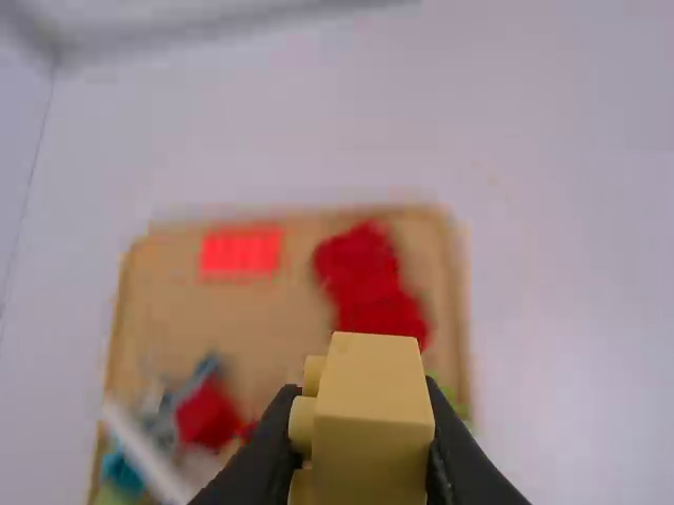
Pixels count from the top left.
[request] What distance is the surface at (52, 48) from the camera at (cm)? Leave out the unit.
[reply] 42.1
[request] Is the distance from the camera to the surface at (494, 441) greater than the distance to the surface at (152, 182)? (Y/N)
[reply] N
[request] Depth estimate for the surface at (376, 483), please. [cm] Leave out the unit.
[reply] 7.0
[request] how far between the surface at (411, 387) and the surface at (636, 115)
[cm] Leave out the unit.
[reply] 32.6
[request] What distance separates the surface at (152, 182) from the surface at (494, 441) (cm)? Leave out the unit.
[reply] 35.7
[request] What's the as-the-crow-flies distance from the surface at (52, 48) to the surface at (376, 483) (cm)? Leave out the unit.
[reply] 53.2
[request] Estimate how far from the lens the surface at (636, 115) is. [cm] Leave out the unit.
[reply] 29.8
